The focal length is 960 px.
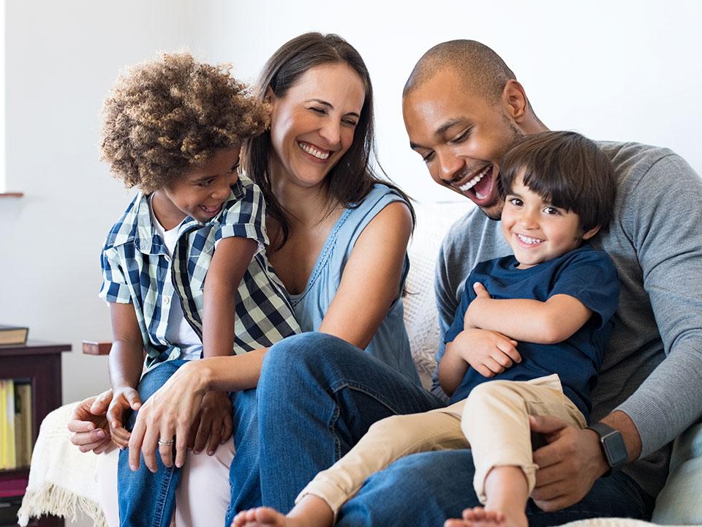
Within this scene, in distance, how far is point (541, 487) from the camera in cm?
106

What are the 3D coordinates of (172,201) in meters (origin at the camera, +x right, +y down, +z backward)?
(-0.29, -0.10, -1.58)

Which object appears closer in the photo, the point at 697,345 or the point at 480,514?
the point at 480,514

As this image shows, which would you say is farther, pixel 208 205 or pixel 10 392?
pixel 10 392

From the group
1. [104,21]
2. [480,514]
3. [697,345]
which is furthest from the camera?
[104,21]

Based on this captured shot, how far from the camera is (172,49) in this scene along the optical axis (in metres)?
3.37

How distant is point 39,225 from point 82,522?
0.96m

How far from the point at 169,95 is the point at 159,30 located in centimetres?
199

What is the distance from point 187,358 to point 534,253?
0.61 meters

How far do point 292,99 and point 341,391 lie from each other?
656 millimetres

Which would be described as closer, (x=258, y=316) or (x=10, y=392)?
(x=258, y=316)

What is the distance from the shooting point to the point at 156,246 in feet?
5.25

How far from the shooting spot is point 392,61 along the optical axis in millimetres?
2587

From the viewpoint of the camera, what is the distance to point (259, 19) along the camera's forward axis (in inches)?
123

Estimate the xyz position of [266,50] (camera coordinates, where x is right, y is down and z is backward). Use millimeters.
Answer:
(-272, -687, -3085)

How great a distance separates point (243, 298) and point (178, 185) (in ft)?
0.75

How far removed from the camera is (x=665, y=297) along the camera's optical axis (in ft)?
4.27

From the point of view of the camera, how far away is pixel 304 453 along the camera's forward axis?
1.18m

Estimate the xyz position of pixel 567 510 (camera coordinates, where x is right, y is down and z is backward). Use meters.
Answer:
(0.25, 0.28, -1.10)

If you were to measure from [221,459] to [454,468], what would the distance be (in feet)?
1.54

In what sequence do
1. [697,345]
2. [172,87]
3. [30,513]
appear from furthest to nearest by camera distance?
[30,513] → [172,87] → [697,345]

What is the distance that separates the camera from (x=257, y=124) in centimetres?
159

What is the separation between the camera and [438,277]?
1.76 m
